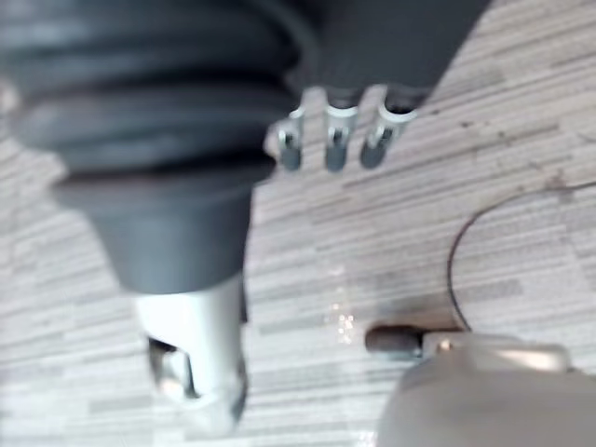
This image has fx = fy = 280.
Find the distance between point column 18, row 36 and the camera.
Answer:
roughly 69 millimeters
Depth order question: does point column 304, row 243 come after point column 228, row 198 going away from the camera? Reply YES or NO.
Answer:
YES
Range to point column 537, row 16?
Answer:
roughly 557 millimeters
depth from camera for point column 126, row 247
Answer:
roughly 92 millimeters
